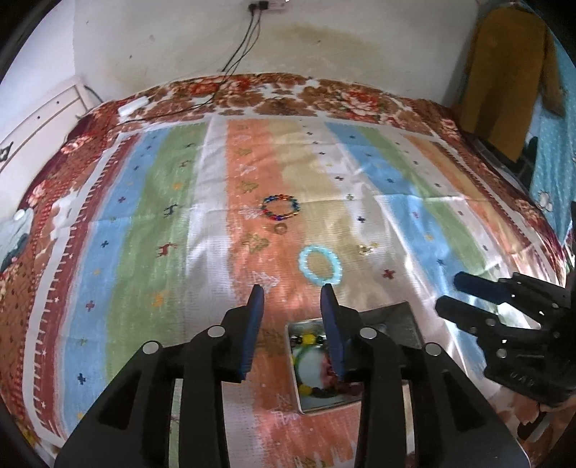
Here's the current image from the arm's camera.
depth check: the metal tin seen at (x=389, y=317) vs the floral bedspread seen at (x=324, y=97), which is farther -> the floral bedspread
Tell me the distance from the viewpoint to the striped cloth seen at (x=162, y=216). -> approximately 0.339 metres
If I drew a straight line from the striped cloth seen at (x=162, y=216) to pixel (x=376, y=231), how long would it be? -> approximately 0.380 metres
